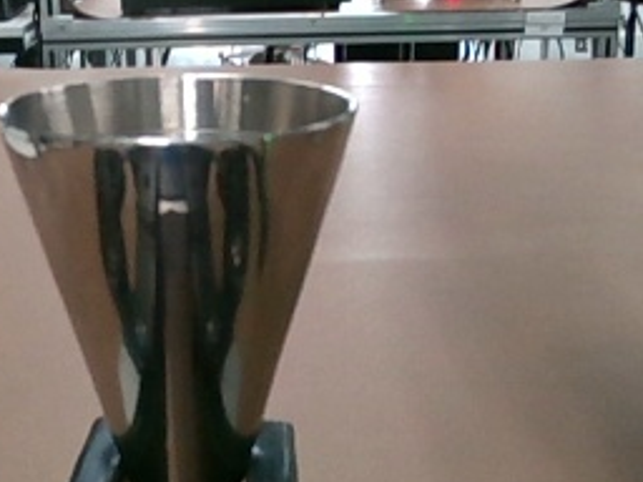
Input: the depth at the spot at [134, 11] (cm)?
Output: 193.3 cm
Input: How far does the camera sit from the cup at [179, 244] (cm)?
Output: 11.9 cm
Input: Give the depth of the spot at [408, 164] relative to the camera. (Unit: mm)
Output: 896 mm
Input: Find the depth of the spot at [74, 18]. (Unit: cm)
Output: 190.1 cm
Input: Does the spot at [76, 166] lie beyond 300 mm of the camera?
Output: No
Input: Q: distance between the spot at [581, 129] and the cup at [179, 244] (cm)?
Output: 95.2 cm
